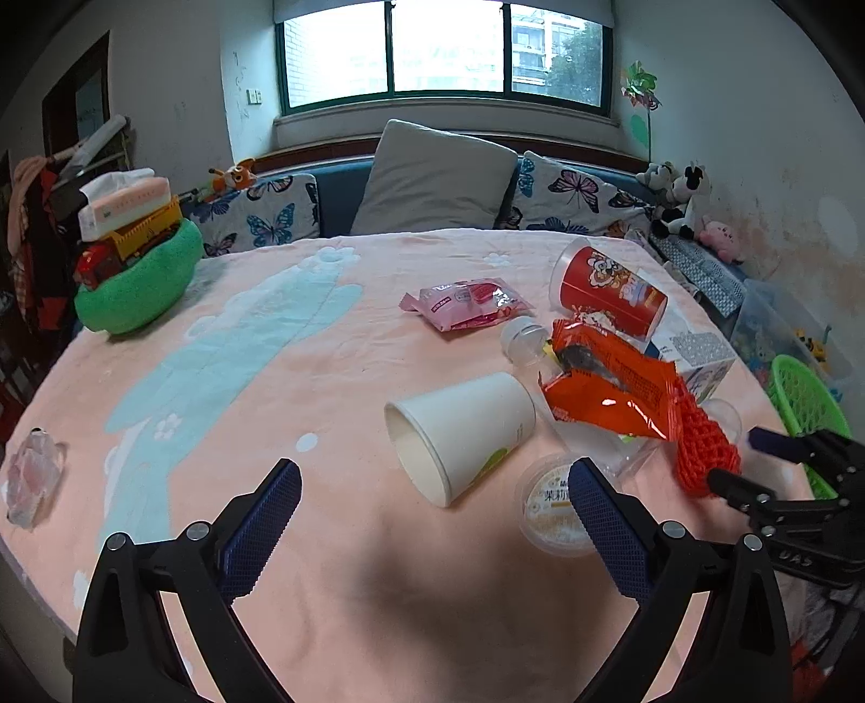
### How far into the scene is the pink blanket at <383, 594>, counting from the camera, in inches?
Depth: 6.5 in.

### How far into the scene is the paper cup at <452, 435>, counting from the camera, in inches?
Depth: 7.3 in.

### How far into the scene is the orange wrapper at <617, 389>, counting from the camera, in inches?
Depth: 7.2 in.

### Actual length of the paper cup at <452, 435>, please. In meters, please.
I'd guess 0.099 m.

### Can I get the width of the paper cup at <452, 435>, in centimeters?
It's about 6.1 cm across.

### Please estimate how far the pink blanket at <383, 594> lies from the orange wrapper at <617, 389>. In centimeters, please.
Just about 19.0 cm.

